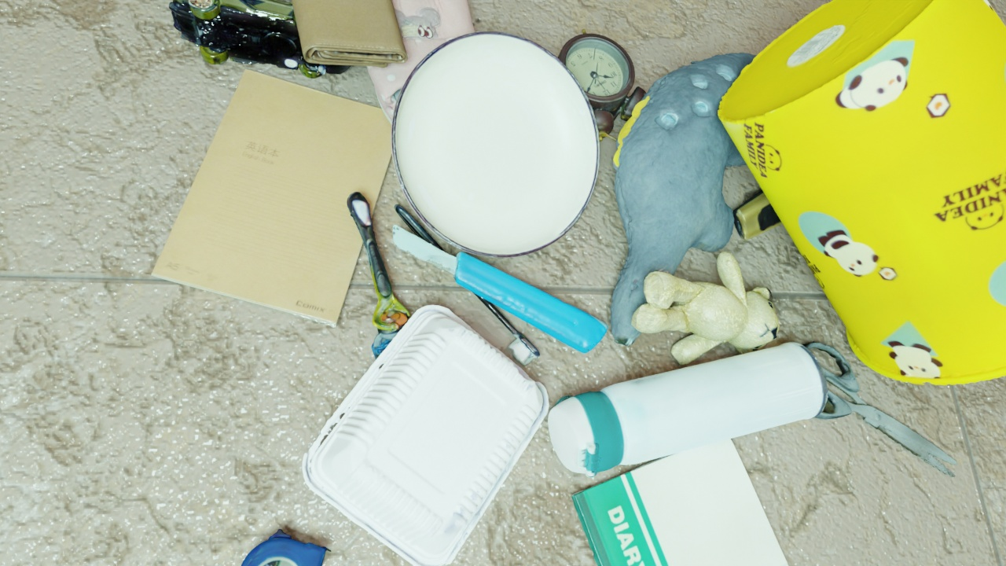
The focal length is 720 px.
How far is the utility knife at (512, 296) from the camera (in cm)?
60.5
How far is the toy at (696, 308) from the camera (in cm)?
60.6
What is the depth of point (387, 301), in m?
0.58
